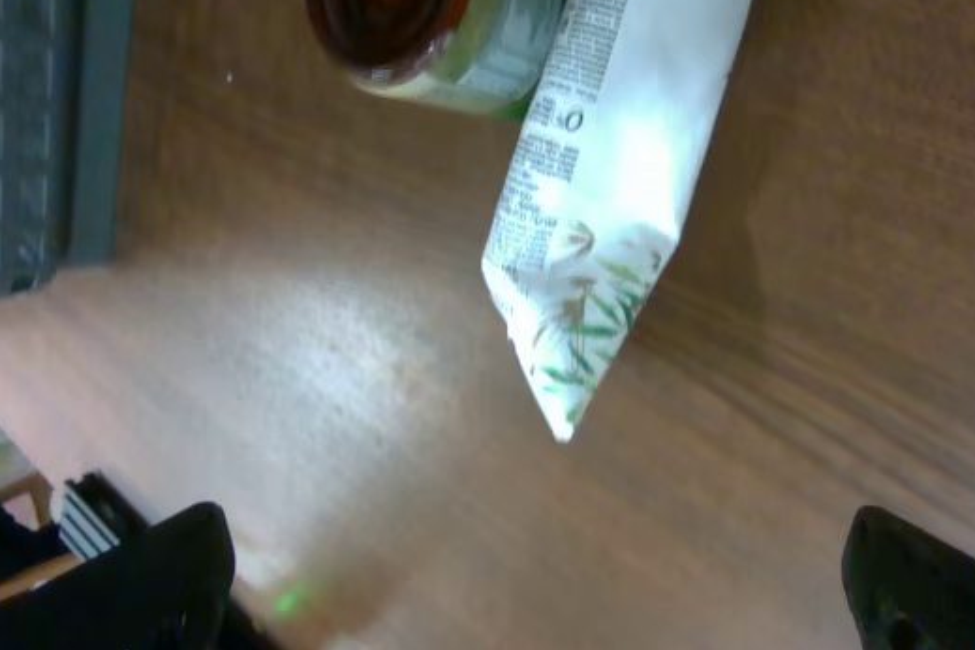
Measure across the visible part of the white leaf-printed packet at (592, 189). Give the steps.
True size ≈ 6.1 cm
Opposite edges: (511, 164), (685, 218)
Size in pixels = √((685 - 511)² + (218 - 164)²) = 182 px
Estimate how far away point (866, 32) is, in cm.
18.5
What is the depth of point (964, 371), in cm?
18.6
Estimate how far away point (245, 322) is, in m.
0.36
